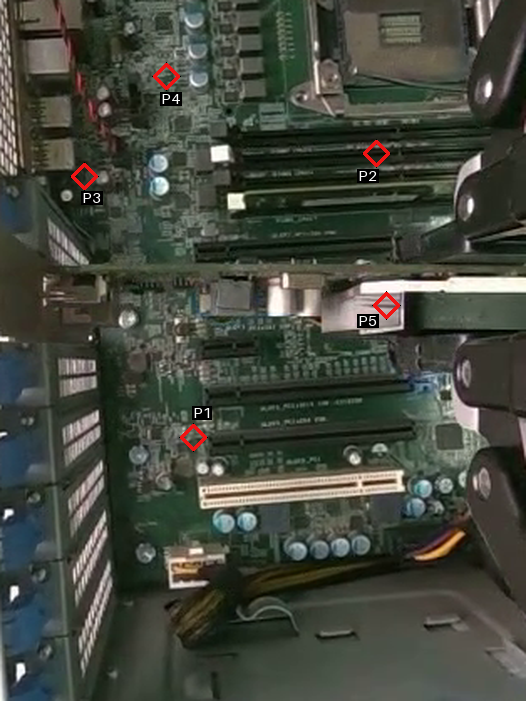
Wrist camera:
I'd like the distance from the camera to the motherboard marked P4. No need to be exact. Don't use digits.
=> Two hundred eighty-three millimetres
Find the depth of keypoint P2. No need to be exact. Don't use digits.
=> Two hundred ninety millimetres
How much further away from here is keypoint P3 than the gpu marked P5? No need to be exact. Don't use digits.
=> One hundred thirty-five millimetres
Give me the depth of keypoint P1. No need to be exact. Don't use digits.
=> Two hundred eighty-two millimetres
